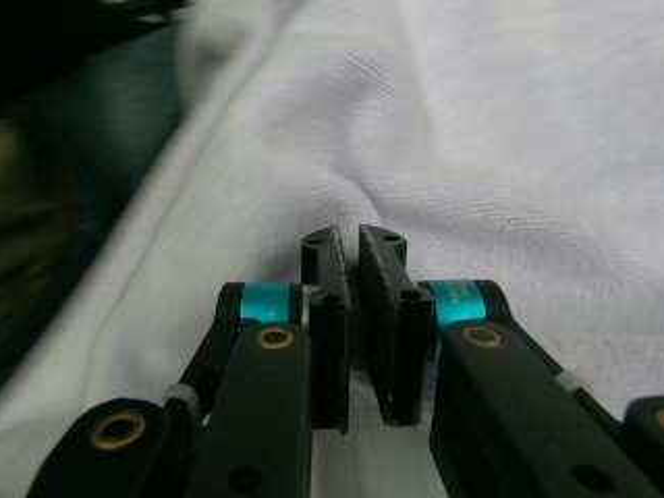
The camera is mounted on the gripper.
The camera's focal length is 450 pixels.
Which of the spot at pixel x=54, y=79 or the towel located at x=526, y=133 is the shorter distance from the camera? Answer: The towel located at x=526, y=133
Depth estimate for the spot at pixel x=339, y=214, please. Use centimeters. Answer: 14.4 centimeters
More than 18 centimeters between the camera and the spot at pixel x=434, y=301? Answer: No
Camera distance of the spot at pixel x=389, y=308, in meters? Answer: 0.084 meters
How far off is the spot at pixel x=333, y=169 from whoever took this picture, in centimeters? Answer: 15.8 centimeters
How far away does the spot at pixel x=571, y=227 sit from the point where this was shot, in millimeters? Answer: 129 millimeters
